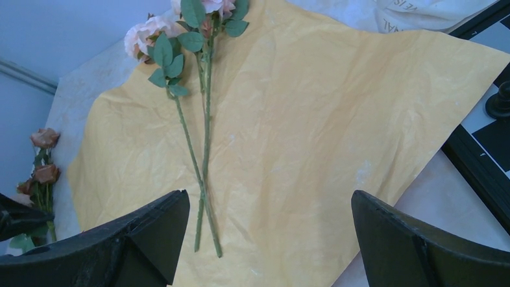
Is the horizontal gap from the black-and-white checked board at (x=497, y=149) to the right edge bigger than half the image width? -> No
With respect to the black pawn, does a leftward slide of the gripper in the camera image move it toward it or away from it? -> Away from it
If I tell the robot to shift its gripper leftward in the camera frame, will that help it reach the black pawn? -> No
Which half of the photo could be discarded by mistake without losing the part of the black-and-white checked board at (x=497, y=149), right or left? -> Left
